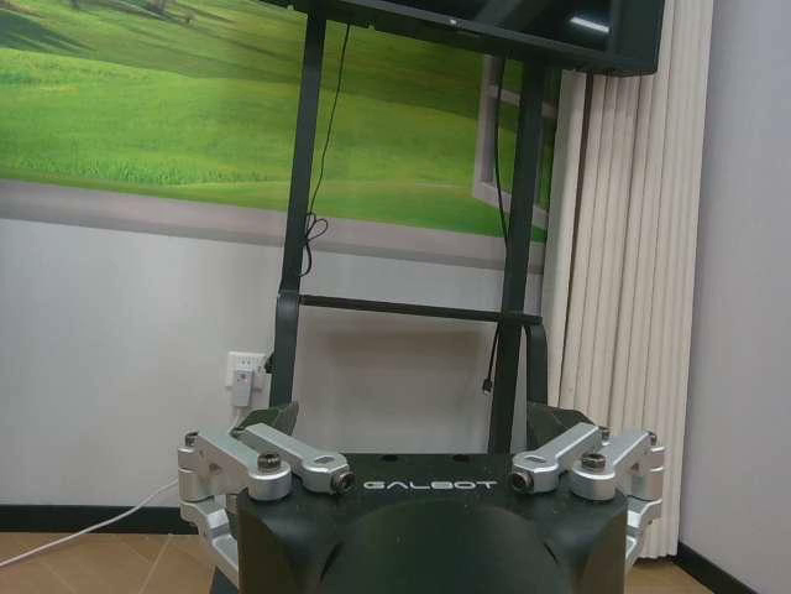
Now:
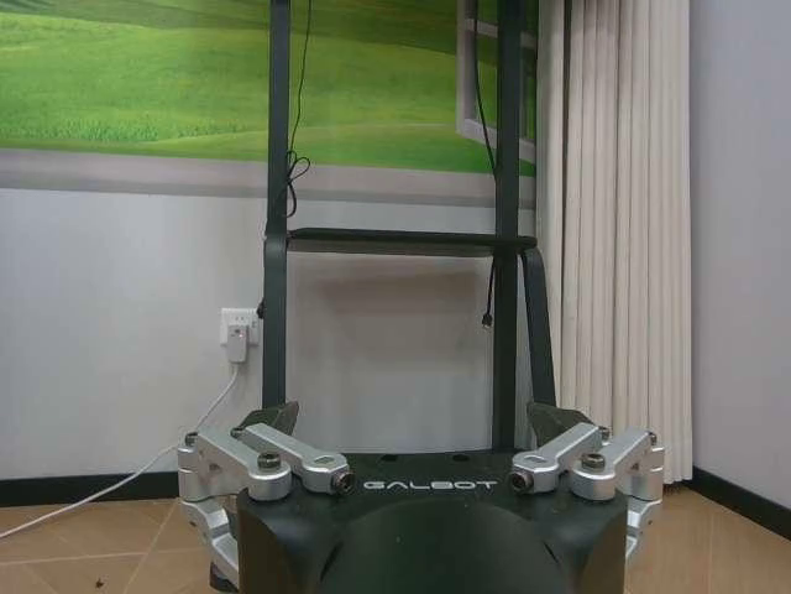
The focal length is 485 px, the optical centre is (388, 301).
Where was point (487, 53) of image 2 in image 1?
[508, 121]
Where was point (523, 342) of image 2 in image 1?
[520, 406]
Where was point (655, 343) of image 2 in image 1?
[649, 418]
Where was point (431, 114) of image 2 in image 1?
[449, 175]
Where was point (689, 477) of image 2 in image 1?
[673, 552]
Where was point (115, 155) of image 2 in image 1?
[139, 196]
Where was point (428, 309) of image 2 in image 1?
[430, 365]
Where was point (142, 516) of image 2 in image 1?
[136, 553]
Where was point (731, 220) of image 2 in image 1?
[732, 307]
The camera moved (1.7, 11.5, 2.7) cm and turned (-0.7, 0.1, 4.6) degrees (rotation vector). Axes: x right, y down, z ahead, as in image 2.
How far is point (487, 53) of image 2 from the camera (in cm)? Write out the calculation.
Same point in image 1: (508, 121)
Lens distortion: small
Corrected for the turn = (508, 121) rotated by (0.7, -0.1, -4.6) degrees = (493, 105)
Disparity in y = 105 - 53 = 52 px
Pixels from centre = 105 - 301 = -196 px
Depth = (focal length × move down - pixels from centre × move ahead) / disparity = (485 × 11.5 - (-196) × 2.7) / 52 = (5577.5 - (-529.2)) / 52 = 6106.7 / 52 = 117.4 cm
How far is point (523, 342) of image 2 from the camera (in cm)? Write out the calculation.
Same point in image 1: (520, 406)
Lens distortion: small
Corrected for the turn = (520, 406) rotated by (0.7, -0.1, -4.6) degrees = (527, 389)
Disparity in y = 389 - 342 = 47 px
Pixels from centre = 389 - 301 = 88 px
Depth = (focal length × move down - pixels from centre × move ahead) / disparity = (485 × 11.5 - 88 × 2.7) / 47 = (5577.5 - 237.6) / 47 = 5339.9 / 47 = 113.6 cm
